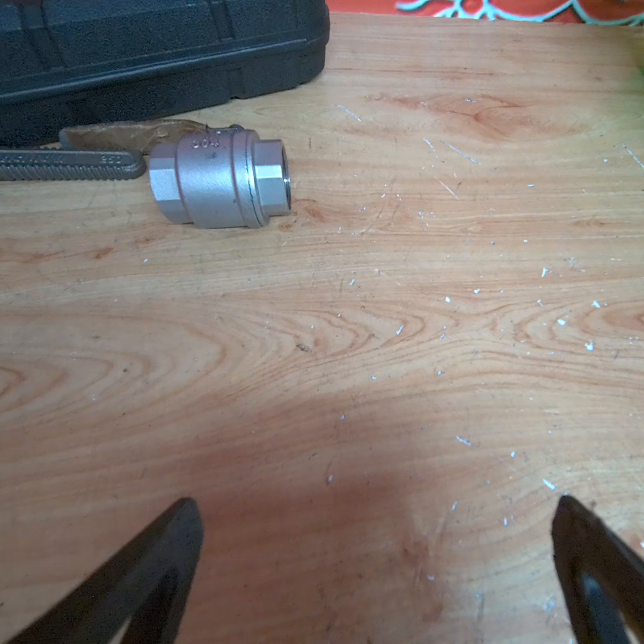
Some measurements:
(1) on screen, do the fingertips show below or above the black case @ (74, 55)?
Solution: The fingertips appear below the black case @ (74, 55) in the picture.
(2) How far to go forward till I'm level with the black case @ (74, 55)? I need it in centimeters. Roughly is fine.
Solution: 18 cm or so.
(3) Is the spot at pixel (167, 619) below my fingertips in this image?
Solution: Yes.
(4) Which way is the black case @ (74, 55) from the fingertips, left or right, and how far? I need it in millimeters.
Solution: 165 mm to the left.
